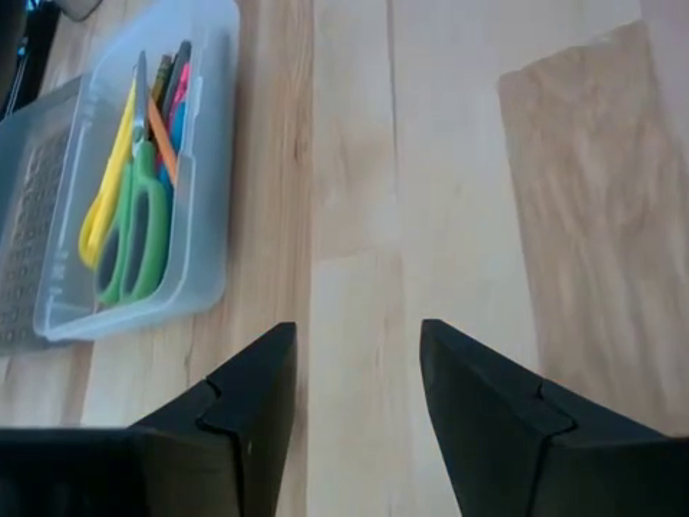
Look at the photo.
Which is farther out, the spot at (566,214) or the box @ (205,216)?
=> The box @ (205,216).
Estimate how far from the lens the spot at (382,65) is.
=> Approximately 21.4 cm.
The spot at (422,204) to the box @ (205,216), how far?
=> Approximately 10.8 cm.
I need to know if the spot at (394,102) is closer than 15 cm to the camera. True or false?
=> False.
